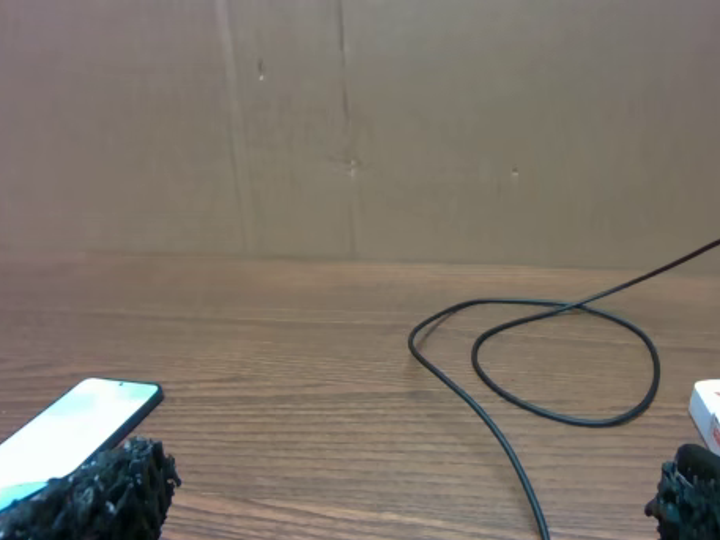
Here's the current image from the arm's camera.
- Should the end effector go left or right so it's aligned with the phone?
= left
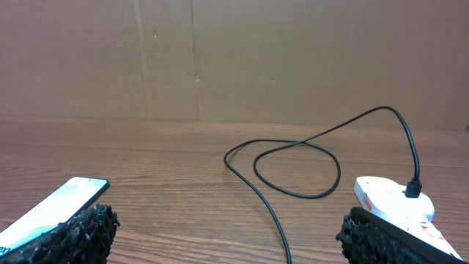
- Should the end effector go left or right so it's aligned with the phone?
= left
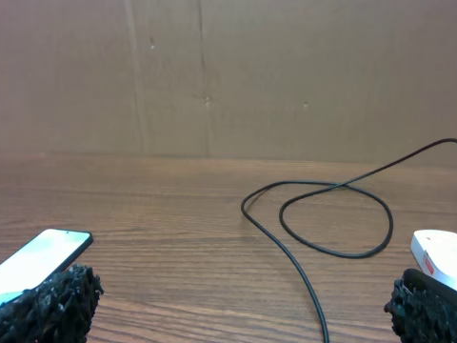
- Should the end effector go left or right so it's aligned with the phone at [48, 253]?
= left
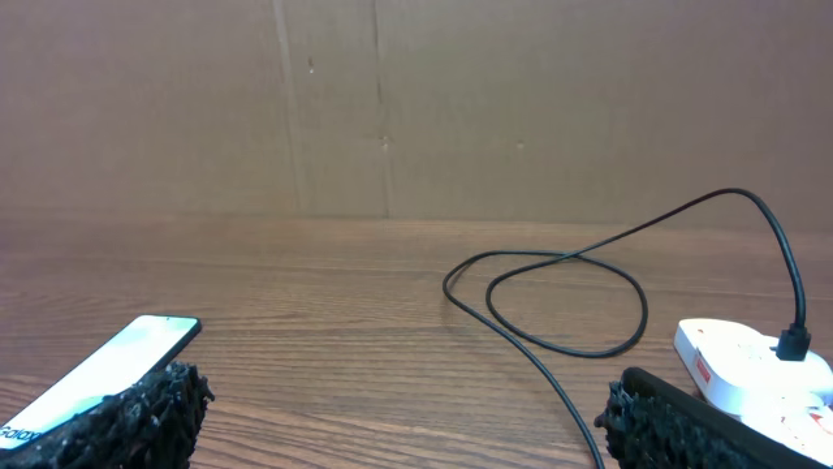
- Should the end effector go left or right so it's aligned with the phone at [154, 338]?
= left
